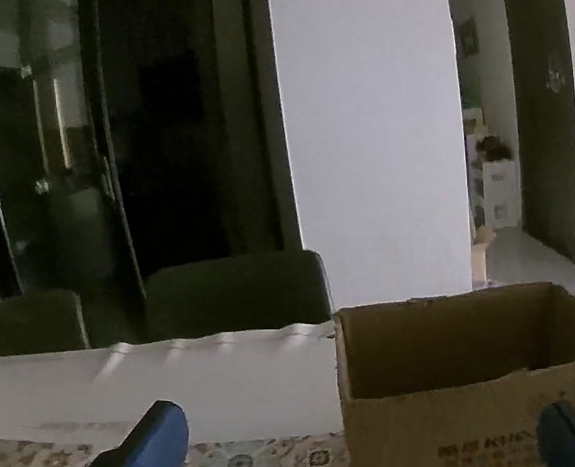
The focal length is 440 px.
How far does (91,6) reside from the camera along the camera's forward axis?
1444 millimetres

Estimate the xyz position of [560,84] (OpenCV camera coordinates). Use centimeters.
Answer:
(175.4, -106.0, 238.1)

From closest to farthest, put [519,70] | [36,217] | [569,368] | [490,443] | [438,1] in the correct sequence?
[569,368], [490,443], [438,1], [36,217], [519,70]

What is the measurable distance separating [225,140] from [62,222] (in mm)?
773

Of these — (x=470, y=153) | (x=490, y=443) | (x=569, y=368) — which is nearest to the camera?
(x=569, y=368)

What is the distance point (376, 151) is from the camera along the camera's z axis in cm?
140.2

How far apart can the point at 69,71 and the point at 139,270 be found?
87.1 cm

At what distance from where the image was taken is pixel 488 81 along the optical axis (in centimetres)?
359.9

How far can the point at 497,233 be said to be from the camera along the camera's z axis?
3300 millimetres

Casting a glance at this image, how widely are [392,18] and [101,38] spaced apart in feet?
3.59

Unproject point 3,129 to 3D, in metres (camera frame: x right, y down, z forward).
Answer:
(-1.267, -0.481, 1.593)

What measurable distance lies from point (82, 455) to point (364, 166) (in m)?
1.19

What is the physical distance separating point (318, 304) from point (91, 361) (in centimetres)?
44.9

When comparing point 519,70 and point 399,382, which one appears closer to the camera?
point 399,382

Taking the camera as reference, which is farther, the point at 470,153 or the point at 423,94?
the point at 470,153

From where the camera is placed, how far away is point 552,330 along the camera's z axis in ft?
1.26

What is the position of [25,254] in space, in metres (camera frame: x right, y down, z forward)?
(-1.196, 0.058, 1.728)

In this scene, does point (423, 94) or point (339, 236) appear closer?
point (423, 94)

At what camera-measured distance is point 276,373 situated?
609 mm

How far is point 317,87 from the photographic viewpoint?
1.36 meters

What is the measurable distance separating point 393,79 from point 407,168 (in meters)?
0.30

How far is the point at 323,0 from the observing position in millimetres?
1288

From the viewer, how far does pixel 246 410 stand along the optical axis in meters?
0.53
